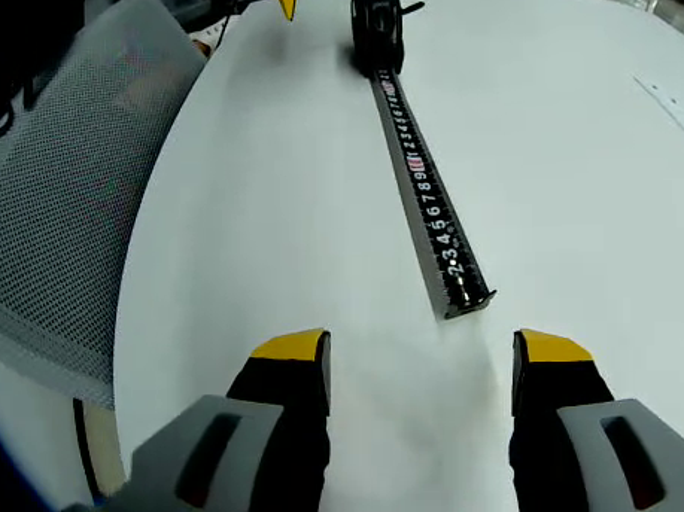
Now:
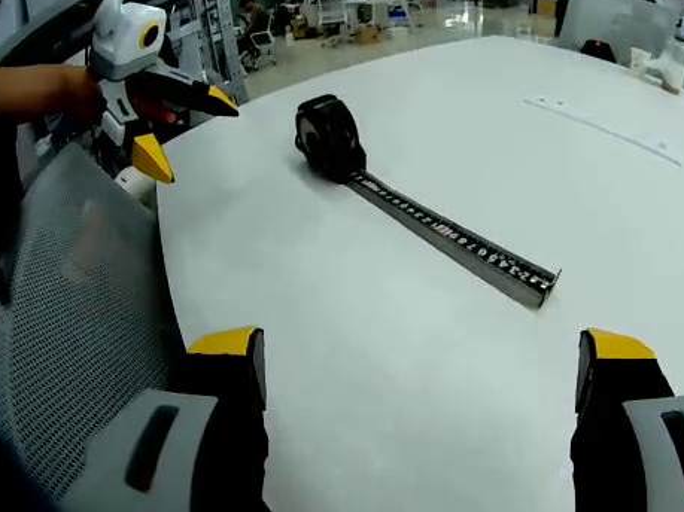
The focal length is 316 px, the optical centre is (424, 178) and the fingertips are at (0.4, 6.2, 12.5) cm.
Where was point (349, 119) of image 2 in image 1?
[392, 12]
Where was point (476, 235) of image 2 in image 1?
[443, 188]
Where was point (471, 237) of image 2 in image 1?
[437, 187]
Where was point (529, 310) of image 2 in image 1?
[435, 316]
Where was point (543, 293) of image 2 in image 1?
[458, 306]
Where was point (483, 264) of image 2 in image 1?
[423, 226]
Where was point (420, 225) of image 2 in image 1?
[399, 147]
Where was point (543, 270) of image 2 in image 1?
[480, 276]
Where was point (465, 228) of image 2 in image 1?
[439, 174]
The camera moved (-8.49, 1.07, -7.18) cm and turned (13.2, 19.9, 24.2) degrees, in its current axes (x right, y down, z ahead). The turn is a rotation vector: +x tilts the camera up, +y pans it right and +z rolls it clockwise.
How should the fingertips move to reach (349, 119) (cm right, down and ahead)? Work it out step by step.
In image 1: (392, 12)
Lens distortion: large, but it mostly cancels out here
With the camera's turn undone = (392, 12) rotated by (-13.2, -19.9, -24.2) degrees = (227, 131)
Disparity in x = 227 - 349 = -122 px
Pixels from centre = 227 - 424 = -197 px
Depth = (focal length * move right - pixels from centre * move ahead) / disparity = (316 * (-8.49) - (-197) * (-7.18)) / (-122) = (-2682.84 - 1414.46) / (-122) = -4097.3 / (-122) = 33.6 cm
Right of the camera: about -8.3 cm
Down from the camera: about -6.5 cm
From the fingertips = (right, down, depth) - fingertips = (-8.3, -6.5, 33.6) - (0.4, 6.2, 12.5) = (-8.7, -12.7, 21.1) cm
Is that point where the fingertips would close? no
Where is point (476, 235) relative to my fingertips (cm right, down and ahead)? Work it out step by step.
In image 1: (443, 188)
Lens distortion: small
With the camera's turn undone = (443, 188) rotated by (-13.2, -19.9, -24.2) degrees = (351, 278)
Disparity in x = 351 - 476 = -125 px
Pixels from centre = 351 - 424 = -73 px
Depth = (focal length * move right - pixels from centre * move ahead) / disparity = (316 * (-8.49) - (-73) * (-7.18)) / (-125) = (-2682.84 - 524.14) / (-125) = -3206.98 / (-125) = 25.7 cm
Right of the camera = (x - centre x) * depth / focal length = (476 - 424) * 25.7 / 316 = 4.2 cm
Down from the camera = (y - centre y) * depth / focal length = (235 - 178) * 25.7 / 316 = 4.6 cm
From the fingertips = (right, down, depth) - fingertips = (4.2, 4.6, 25.7) - (0.4, 6.2, 12.5) = (3.8, -1.6, 13.2) cm
Is that point where the fingertips would close? no
